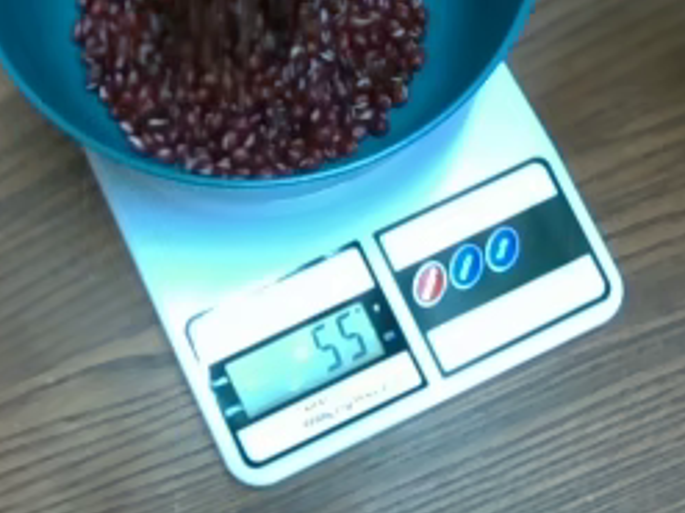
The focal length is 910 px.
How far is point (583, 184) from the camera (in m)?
0.341
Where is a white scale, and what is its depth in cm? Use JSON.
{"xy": [359, 292], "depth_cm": 31.4}
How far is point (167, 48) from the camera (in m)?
0.304
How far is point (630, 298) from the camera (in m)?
0.330
